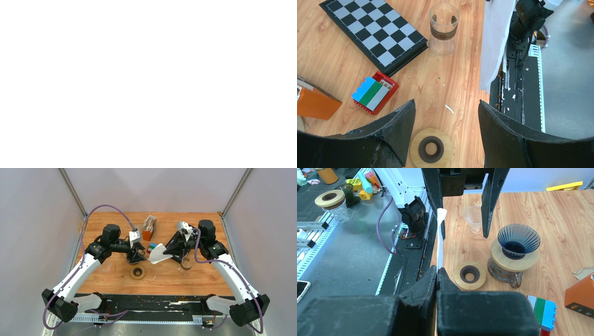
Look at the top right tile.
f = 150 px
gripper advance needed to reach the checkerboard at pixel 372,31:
32 cm
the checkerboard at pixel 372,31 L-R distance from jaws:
left by 22 cm
